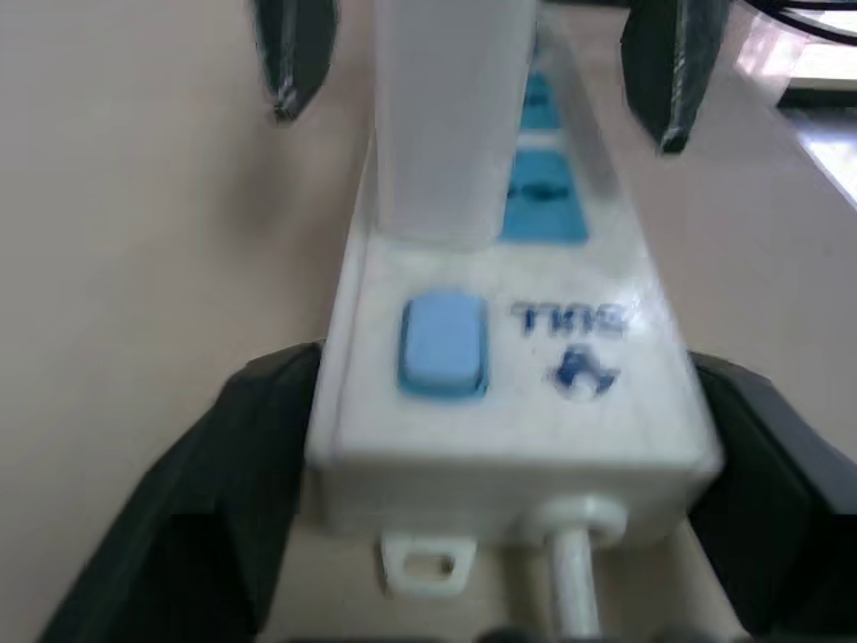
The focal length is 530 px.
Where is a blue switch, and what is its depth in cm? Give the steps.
Pixel: (442, 346)
Edges: (399, 343), (486, 343)
Apparent size = 486 − 399 = 87 px
Real size ≈ 1.3 cm
Depth = focal length × real size / apparent size = 530 × 1.3 / 87 = 7.9 cm
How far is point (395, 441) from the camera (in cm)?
7.3
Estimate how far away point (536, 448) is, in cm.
7.3
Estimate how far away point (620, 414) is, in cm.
7.7
